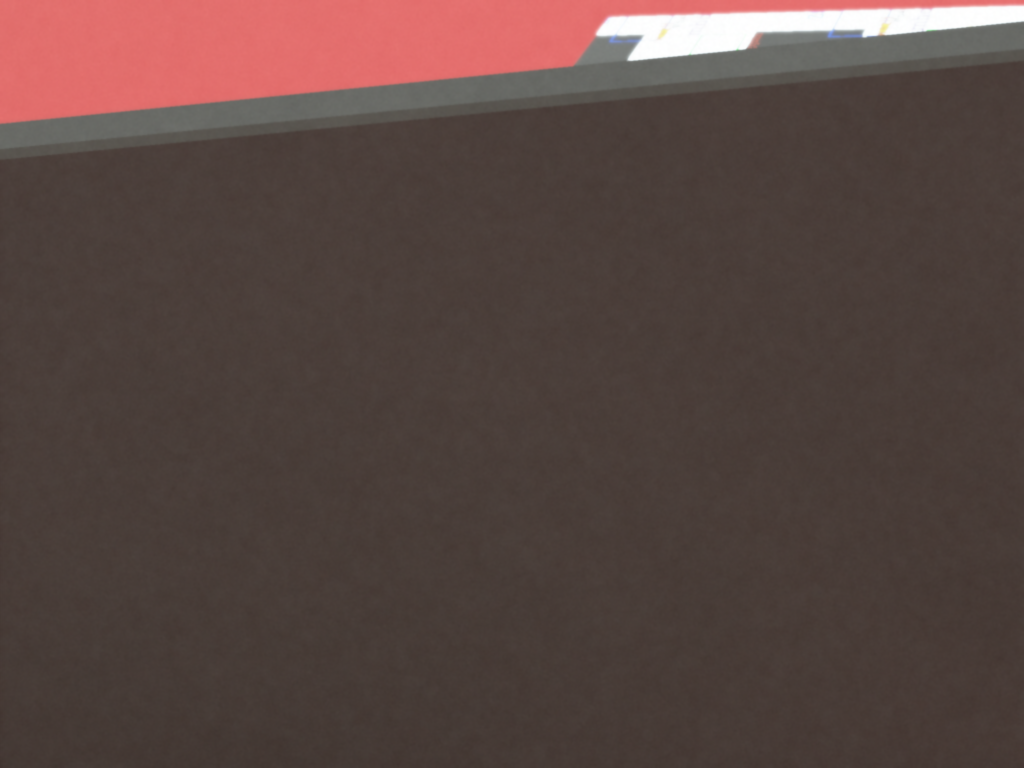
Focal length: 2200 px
How far do you reckon point (555, 206) is from point (836, 352)? I need it in centimeters.
=> About 4.4 cm, straight-line.
How far do you reckon point (661, 464) is from point (758, 642)? I need it in centimeters.
=> About 4.1 cm, straight-line.
How far do you reckon point (889, 493) is from point (175, 634)? I need it in centimeters.
=> About 11.8 cm, straight-line.
Report the depth value at point (836, 352). I need it in centimeters.
=> 29.8 cm, roughly.
Need depth of point (661, 464) from the camera. I need it in centimeters.
=> 31.7 cm, roughly.
What distance separates point (889, 493) from the camera? I need it in centimeters.
=> I'd say 31.6 cm.
is point (16, 698) closer than 50 cm to the camera
Answer yes or no.
=> Yes
